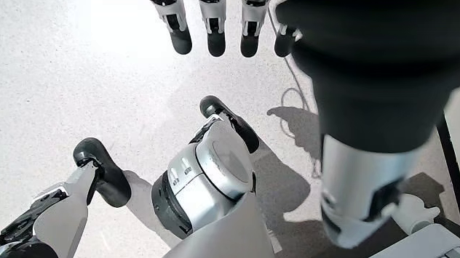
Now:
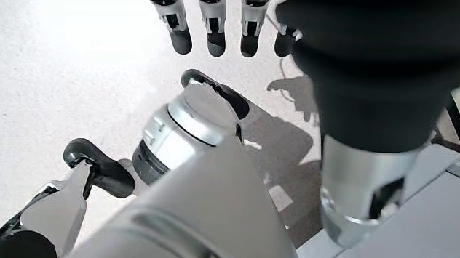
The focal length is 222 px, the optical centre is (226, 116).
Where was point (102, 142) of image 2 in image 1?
[112, 147]
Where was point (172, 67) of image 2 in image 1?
[195, 91]
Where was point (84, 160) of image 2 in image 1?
[91, 162]
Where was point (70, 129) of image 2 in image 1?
[85, 128]
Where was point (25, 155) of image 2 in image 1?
[35, 144]
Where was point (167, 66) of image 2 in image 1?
[190, 89]
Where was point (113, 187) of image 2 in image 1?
[110, 195]
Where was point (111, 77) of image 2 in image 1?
[136, 88]
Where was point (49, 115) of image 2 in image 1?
[68, 111]
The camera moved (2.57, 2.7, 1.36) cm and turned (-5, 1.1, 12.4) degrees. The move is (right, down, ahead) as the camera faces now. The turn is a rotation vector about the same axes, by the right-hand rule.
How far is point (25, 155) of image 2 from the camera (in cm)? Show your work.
In image 1: (35, 144)
Lens distortion: too large to triangulate
Estimated depth: about 59.3 cm
